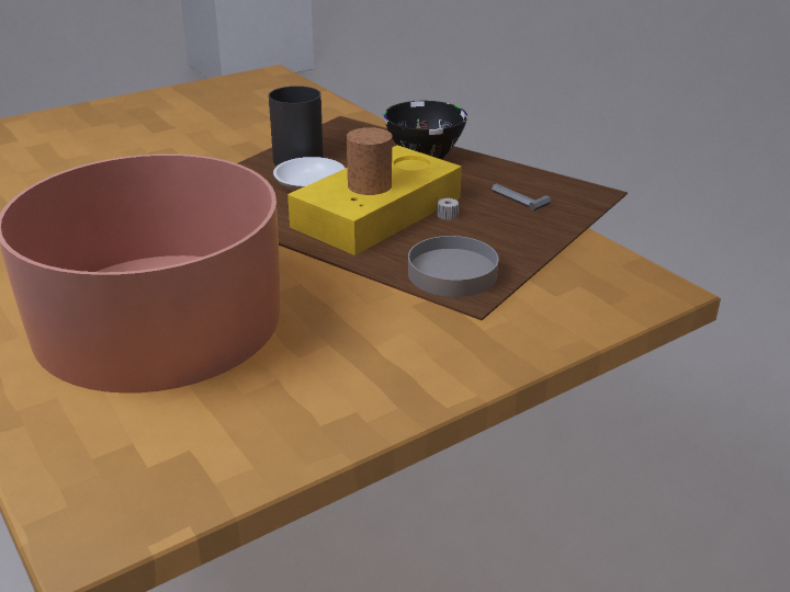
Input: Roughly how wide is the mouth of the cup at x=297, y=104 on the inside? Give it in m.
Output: 0.056
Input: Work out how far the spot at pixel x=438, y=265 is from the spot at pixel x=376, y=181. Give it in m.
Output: 0.114
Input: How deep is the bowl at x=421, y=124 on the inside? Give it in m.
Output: 0.050
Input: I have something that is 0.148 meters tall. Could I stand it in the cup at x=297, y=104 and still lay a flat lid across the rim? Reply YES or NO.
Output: NO.
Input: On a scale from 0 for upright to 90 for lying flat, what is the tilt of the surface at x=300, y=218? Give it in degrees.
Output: 0
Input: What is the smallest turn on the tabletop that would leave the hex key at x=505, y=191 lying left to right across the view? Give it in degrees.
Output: 48
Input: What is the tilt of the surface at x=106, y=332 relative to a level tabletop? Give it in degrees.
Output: 88
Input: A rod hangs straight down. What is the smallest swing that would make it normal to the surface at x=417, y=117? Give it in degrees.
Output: 66
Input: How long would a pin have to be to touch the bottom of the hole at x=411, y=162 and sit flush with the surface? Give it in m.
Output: 0.005
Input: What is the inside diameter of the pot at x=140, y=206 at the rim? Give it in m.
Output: 0.210
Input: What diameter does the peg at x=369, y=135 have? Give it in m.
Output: 0.045
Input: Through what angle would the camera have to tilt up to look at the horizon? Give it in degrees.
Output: 32
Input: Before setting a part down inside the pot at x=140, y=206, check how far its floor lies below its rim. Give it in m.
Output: 0.102
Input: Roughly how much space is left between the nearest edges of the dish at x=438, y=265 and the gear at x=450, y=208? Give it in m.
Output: 0.068
